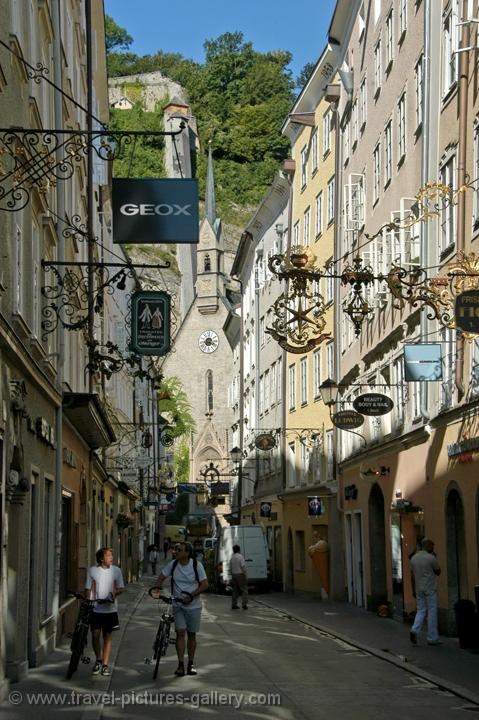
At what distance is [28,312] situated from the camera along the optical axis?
14945mm

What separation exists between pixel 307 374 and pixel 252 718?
28876mm

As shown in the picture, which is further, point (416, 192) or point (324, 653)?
point (416, 192)

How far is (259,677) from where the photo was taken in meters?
14.0

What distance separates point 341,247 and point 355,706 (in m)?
22.8

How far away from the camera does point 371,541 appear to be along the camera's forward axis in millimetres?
27500

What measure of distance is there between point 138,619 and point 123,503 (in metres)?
22.5

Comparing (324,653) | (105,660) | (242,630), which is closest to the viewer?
(105,660)

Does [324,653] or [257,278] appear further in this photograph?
[257,278]

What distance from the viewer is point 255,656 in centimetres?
1667

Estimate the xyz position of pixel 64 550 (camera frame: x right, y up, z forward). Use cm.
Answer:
(-324, -353, 2097)

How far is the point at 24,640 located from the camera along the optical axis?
14211mm

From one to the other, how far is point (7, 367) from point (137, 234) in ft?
6.55

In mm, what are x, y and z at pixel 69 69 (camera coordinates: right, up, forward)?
(-3340, 5707, 22234)

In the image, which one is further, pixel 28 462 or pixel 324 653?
pixel 324 653

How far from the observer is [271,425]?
48.7 metres

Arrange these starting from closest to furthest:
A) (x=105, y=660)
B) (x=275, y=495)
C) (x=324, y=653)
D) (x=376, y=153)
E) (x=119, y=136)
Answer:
(x=119, y=136) → (x=105, y=660) → (x=324, y=653) → (x=376, y=153) → (x=275, y=495)

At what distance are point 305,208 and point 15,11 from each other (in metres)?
27.7

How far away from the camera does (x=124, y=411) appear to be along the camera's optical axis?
4828 centimetres

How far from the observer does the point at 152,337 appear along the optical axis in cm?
2064

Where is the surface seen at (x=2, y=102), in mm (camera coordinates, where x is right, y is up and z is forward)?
(-2582, 2805, 12328)

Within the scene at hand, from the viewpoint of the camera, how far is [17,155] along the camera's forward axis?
12.3 metres

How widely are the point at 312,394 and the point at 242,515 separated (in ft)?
78.8
